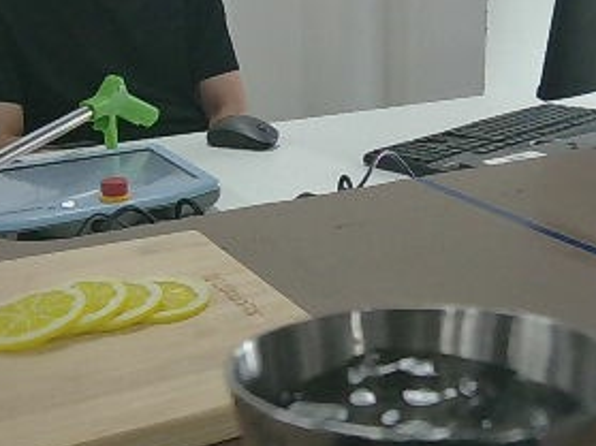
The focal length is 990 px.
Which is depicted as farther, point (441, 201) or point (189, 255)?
point (441, 201)

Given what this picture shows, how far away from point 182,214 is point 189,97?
29.68 inches

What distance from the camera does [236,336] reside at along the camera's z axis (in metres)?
0.505

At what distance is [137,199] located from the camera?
1.055 meters

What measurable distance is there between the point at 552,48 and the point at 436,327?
0.889 m

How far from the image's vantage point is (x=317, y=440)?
10.3 cm

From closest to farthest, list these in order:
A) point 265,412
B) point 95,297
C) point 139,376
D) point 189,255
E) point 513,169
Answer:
point 265,412, point 139,376, point 95,297, point 189,255, point 513,169

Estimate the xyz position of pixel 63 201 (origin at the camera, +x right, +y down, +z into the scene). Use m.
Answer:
(-0.245, -0.023, 1.052)

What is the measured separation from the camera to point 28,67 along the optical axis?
1.681 metres

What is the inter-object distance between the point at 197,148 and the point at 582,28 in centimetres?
59.7

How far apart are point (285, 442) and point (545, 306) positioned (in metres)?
0.498

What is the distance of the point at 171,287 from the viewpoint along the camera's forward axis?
56.2 cm

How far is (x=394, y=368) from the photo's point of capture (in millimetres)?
137

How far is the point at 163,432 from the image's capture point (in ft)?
1.398

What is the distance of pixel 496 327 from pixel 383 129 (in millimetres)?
1369

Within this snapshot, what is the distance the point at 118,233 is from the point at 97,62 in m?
1.068

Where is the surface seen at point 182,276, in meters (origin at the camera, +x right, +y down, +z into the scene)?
(-0.068, 0.031, 0.589)

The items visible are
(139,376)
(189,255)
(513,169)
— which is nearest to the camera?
(139,376)

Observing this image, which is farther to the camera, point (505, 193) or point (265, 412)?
point (505, 193)

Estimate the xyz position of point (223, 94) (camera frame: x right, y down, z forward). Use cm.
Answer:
(-13.5, -23.3, 180.4)

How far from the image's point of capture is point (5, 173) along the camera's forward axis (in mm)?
1165

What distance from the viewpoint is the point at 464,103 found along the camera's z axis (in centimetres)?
167.6
